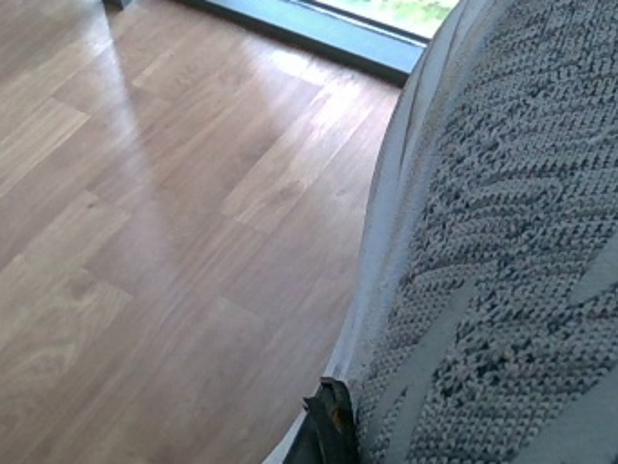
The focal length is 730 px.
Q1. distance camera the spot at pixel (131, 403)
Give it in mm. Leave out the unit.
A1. 930

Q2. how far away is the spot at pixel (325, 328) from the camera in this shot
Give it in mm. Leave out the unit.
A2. 993

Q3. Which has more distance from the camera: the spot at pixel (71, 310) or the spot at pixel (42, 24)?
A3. spot at pixel (42, 24)

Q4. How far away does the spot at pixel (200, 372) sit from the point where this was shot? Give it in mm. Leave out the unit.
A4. 955

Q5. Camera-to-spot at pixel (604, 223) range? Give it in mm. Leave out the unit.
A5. 85

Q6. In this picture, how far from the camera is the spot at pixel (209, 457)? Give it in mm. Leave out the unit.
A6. 879

